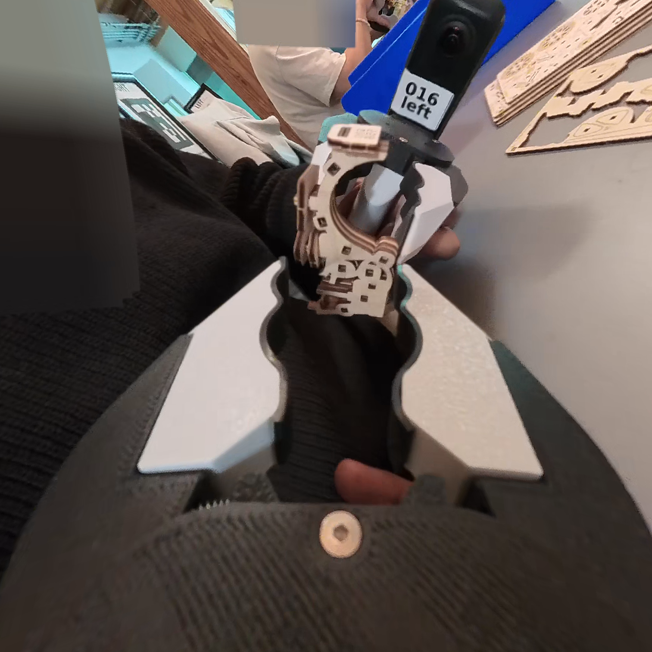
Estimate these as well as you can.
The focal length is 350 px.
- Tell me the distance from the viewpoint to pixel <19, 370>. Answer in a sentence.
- It's 0.165m away.
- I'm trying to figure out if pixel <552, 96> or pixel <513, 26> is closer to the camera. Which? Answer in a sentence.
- Pixel <552, 96> sits closer.
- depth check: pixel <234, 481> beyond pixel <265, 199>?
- no
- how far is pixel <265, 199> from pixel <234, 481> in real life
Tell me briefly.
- 0.358m
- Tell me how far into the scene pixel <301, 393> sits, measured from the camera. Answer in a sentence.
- It's 0.227m away.
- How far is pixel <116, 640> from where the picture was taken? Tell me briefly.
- Looks like 0.046m.
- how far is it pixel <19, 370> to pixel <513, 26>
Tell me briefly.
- About 0.590m apart.
